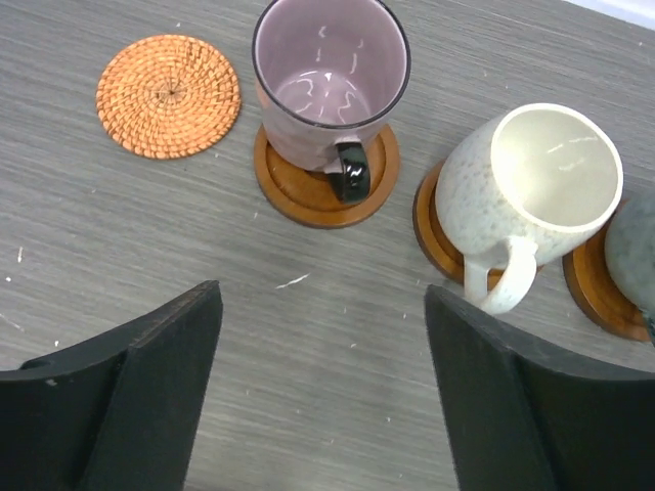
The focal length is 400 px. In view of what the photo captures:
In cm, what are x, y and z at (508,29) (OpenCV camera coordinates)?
(16.1, -19.5, 35.4)

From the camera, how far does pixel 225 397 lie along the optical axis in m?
0.26

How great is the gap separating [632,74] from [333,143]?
0.32m

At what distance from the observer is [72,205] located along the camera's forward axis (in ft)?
0.93

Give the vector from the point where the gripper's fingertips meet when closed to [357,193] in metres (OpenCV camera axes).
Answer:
(0.019, -0.047, 0.078)

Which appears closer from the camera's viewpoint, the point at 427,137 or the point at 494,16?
the point at 427,137

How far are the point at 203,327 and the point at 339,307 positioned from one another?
0.538 ft

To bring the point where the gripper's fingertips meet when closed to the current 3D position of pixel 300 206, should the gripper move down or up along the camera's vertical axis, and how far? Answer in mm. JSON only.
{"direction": "up", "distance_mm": 46}

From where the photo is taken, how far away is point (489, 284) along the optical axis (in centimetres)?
28.4

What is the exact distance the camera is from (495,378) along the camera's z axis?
8.7cm

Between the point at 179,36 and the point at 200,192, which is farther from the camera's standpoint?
the point at 179,36

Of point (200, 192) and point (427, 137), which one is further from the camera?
point (427, 137)

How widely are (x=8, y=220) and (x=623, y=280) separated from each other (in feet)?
1.39

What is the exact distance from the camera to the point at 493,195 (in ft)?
0.71

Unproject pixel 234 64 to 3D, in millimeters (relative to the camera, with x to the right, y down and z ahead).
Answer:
(-75, -146, 320)

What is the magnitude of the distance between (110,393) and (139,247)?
0.747 ft

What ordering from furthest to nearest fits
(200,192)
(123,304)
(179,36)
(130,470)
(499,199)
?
(179,36) → (200,192) → (123,304) → (499,199) → (130,470)

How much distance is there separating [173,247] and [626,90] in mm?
404

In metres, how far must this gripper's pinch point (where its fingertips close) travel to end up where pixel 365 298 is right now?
0.14

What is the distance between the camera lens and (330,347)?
0.905 feet

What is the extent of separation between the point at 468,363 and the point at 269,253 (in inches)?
7.92

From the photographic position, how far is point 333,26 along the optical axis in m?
0.24

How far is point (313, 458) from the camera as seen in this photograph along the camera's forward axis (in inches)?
10.17

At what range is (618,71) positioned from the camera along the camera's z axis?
355 mm

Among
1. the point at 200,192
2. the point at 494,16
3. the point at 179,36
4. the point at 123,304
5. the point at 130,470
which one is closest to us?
the point at 130,470

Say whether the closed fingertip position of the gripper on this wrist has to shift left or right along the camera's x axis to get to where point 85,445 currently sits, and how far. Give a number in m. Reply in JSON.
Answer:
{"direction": "left", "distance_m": 0.038}

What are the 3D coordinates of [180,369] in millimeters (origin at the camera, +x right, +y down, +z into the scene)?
(-40, 33, 108)
